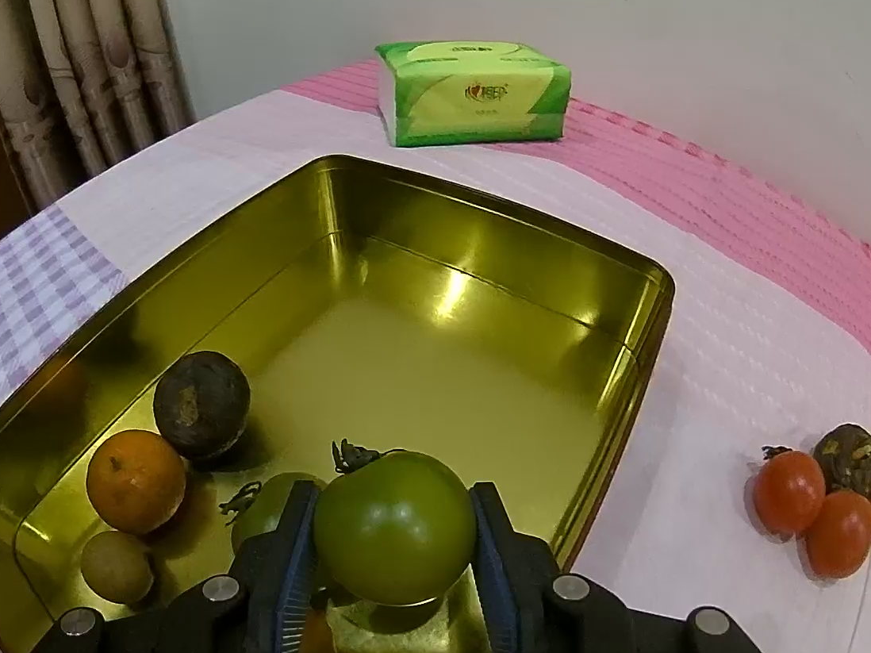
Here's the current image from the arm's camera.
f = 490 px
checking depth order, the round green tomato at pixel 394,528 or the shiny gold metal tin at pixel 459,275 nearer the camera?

The round green tomato.

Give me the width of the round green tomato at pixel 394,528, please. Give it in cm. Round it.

4 centimetres.

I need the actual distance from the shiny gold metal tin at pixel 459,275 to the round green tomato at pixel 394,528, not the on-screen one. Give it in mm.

158 millimetres.

